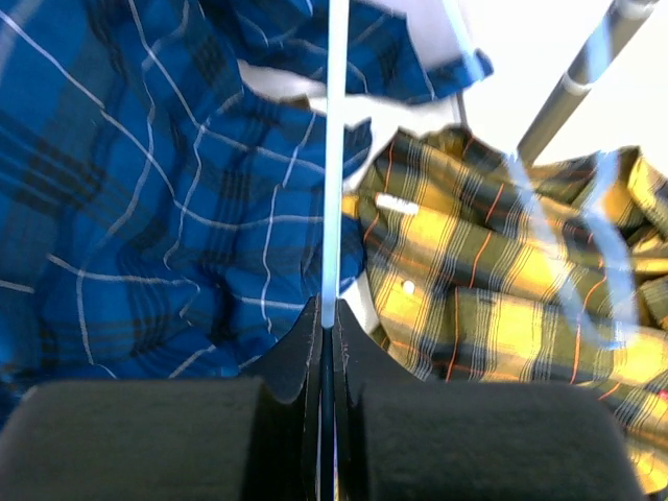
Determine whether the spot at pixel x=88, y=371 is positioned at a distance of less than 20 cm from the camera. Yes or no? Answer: No
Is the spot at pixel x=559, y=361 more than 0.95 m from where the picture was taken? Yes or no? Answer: No
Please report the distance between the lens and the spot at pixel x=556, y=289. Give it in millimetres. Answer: It's about 447 mm away.
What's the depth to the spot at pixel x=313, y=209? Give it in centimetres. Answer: Somewhere near 46.0 cm.
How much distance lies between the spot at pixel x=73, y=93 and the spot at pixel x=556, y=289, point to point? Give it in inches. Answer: The distance is about 18.6 in.
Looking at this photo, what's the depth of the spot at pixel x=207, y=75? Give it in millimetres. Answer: I'd estimate 433 mm.
